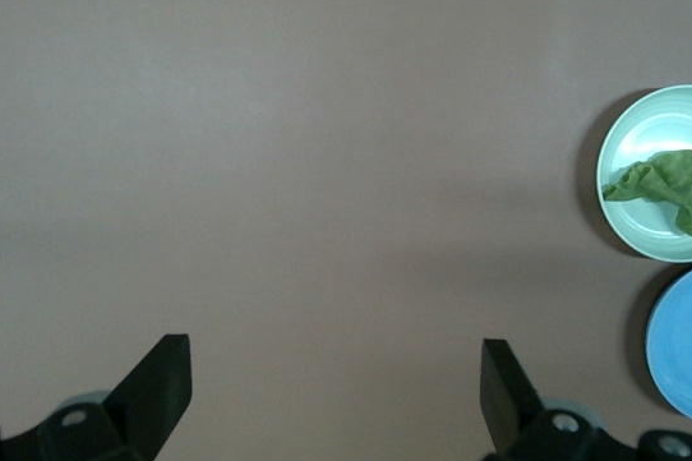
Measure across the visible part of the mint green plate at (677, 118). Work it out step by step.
Physical size ~ 20.0 cm
Edge pixels: (684, 86), (684, 261)
Size in the image = 261 - 86 = 175 px
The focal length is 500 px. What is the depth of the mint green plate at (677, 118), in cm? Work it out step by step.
Depth = focal length * physical size / size in the image = 500 * 20.0 / 175 = 57.1 cm
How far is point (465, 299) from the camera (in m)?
0.57
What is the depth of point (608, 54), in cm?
56.3
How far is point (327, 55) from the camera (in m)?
0.55
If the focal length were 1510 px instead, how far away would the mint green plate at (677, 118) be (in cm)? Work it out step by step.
Depth = focal length * physical size / size in the image = 1510 * 20.0 / 175 = 172.6 cm
